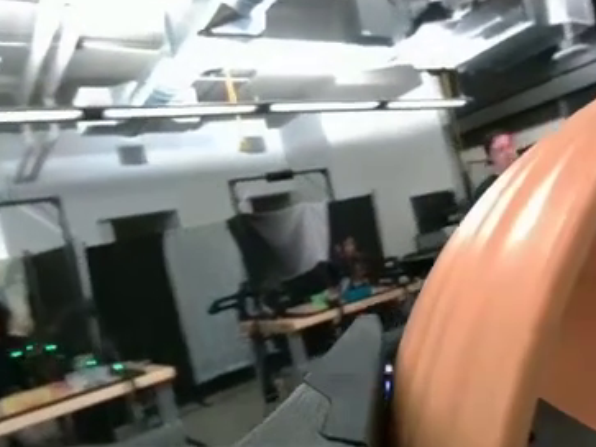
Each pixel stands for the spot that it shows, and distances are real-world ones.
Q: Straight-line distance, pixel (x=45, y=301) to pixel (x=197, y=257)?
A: 1.08 m
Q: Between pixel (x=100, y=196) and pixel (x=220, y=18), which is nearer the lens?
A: pixel (x=220, y=18)
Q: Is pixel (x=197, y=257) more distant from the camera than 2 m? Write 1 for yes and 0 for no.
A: 1
